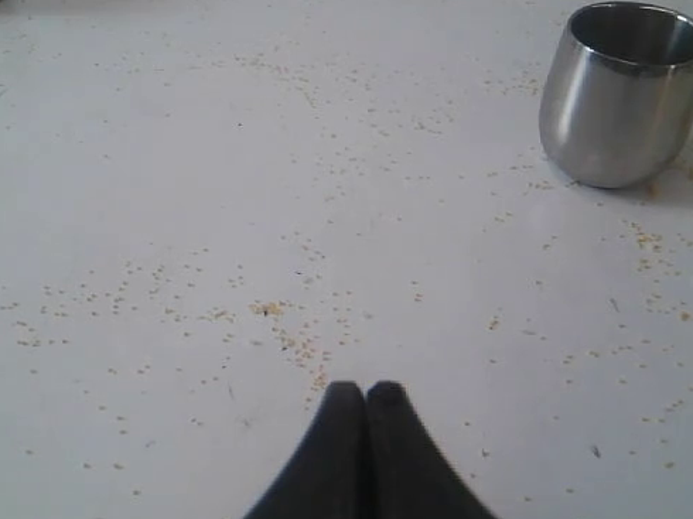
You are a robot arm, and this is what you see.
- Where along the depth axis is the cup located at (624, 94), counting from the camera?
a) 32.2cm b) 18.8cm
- a
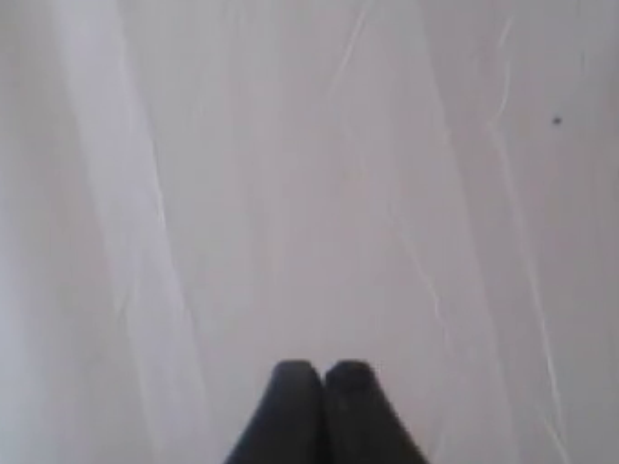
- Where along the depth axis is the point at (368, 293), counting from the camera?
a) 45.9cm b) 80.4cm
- b
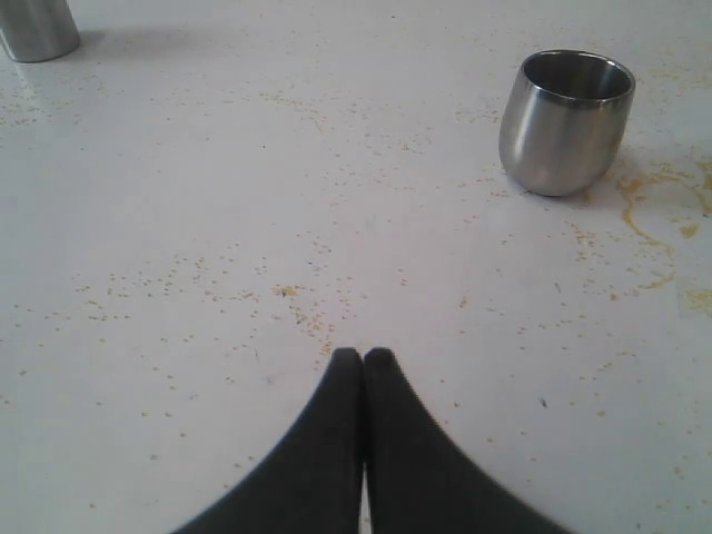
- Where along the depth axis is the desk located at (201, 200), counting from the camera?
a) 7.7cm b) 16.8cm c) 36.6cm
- c
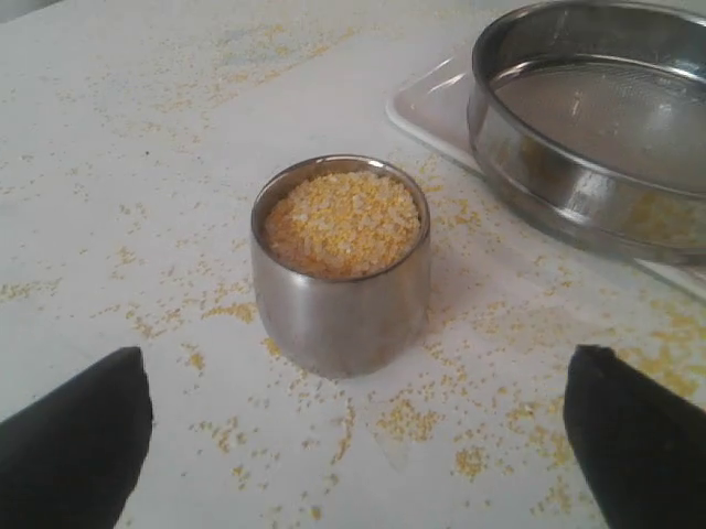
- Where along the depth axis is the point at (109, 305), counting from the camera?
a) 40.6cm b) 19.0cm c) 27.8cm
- c
